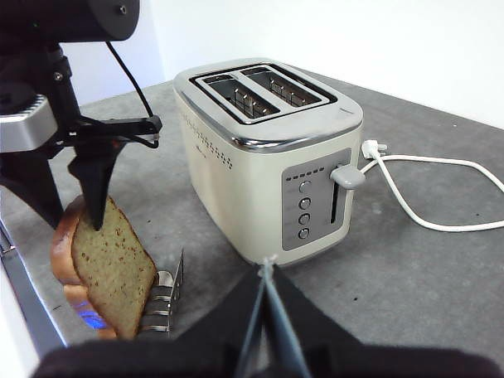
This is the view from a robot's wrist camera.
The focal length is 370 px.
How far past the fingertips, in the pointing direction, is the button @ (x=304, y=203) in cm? 24.0 centimeters
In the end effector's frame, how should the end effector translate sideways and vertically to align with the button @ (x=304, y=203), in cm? 3.4 centimeters to the right, then 7.2 centimeters down
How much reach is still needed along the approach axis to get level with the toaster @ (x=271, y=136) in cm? 22.2 centimeters
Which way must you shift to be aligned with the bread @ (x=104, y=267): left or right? left
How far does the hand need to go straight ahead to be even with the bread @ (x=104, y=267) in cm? 16.6 centimeters
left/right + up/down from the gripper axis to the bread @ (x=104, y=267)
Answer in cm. 14.5 centimeters to the left, then 10.1 centimeters down
